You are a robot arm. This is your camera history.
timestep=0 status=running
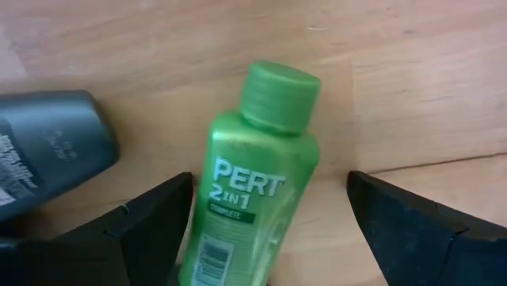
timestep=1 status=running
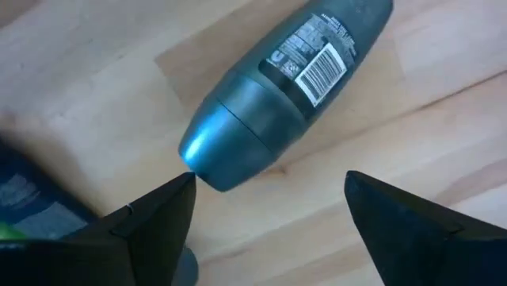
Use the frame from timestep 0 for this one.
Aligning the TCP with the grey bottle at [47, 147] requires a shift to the left.
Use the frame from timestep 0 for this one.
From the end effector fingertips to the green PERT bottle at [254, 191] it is 2.9 cm.
